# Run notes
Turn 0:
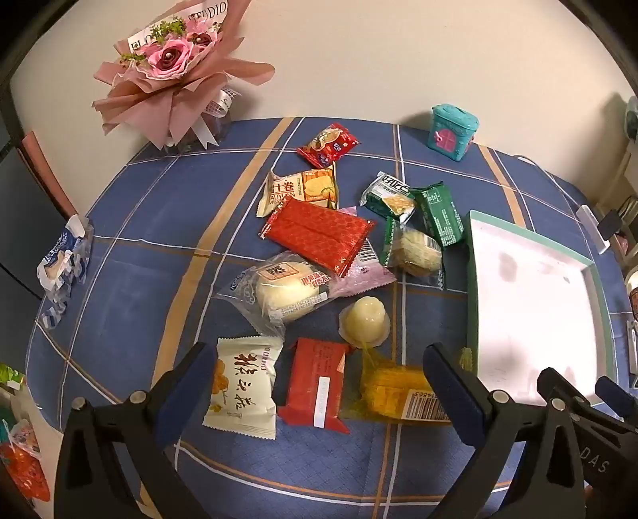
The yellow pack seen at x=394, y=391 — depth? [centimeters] Around 16.0 cm
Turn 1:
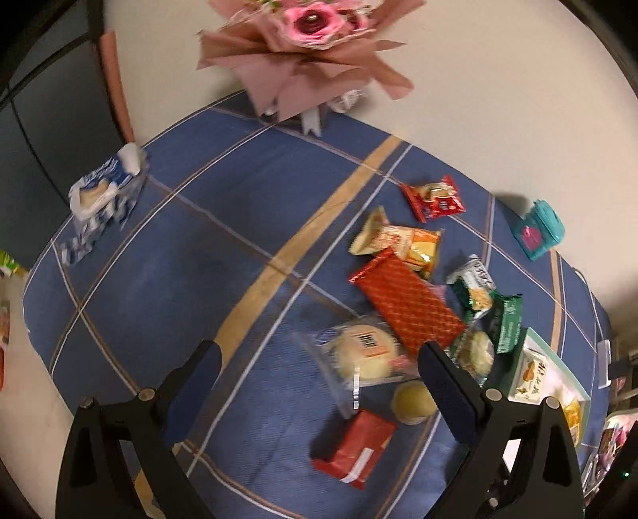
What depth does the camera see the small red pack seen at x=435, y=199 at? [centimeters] Around 31.0 cm
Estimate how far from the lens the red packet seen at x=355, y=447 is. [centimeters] Around 17.0 cm
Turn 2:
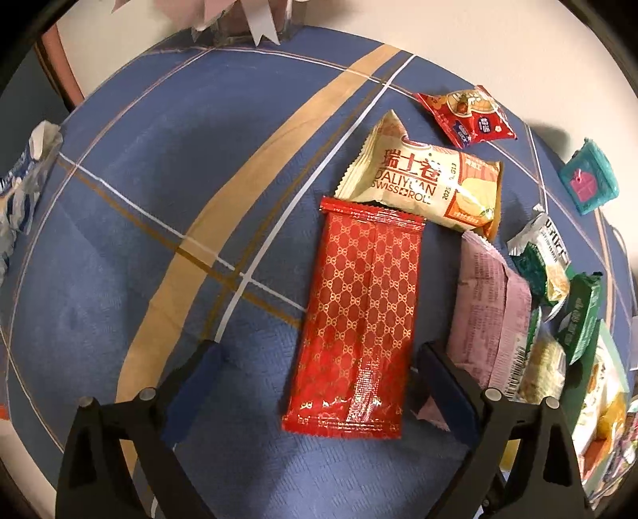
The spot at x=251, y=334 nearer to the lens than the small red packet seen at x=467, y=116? Yes
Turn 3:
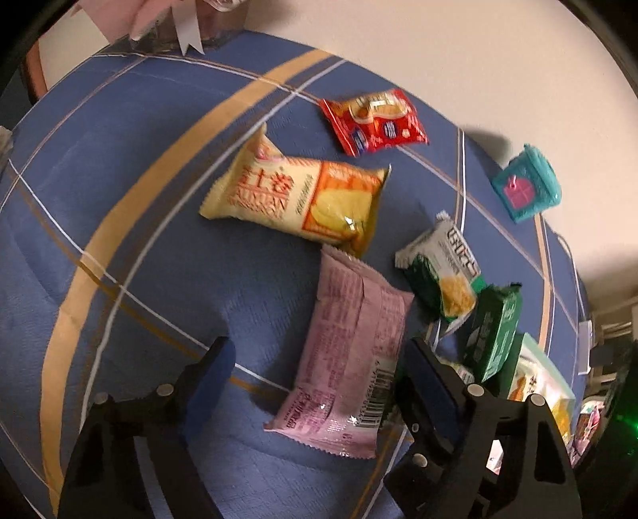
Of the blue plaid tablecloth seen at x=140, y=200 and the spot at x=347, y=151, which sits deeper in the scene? The spot at x=347, y=151
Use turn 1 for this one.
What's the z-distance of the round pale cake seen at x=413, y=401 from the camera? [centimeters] Around 19.2 cm
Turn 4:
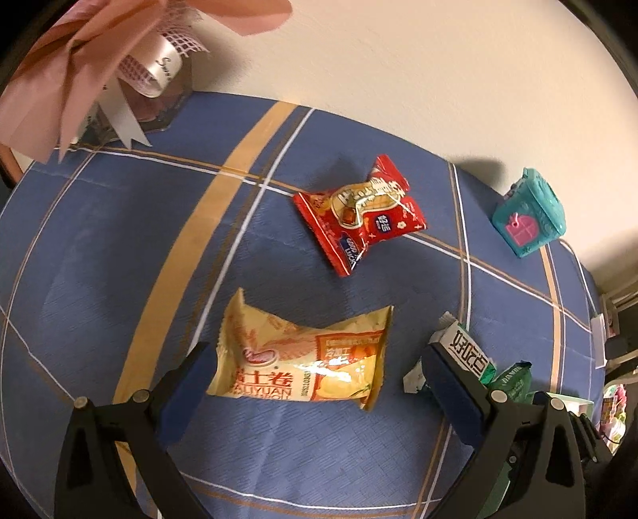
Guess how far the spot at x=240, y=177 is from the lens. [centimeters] Around 19.2 cm
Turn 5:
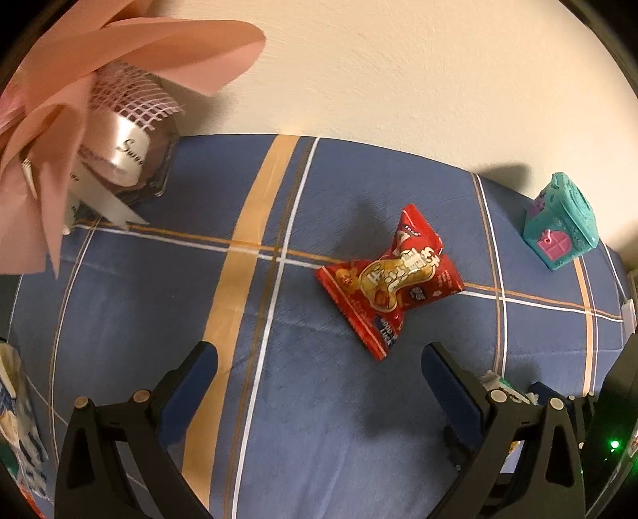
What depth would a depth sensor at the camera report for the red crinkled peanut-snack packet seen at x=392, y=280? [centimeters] Around 13.9 cm
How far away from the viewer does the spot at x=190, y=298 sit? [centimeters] Around 17.1 cm
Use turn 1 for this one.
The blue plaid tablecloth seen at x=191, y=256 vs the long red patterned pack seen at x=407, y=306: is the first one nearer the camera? No
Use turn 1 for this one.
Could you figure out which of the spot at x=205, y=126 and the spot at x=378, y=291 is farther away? The spot at x=205, y=126
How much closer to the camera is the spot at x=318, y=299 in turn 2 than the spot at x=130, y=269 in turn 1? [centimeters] 12.7 cm
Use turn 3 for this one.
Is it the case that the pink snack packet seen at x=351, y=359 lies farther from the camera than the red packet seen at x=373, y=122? No
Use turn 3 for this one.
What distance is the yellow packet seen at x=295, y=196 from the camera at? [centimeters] Around 12.1 cm
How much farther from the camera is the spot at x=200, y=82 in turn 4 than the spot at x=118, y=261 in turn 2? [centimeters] 11.5 cm
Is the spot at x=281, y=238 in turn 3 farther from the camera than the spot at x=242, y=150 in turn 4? No
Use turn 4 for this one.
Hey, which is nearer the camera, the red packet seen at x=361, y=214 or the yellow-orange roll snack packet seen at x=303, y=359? The yellow-orange roll snack packet
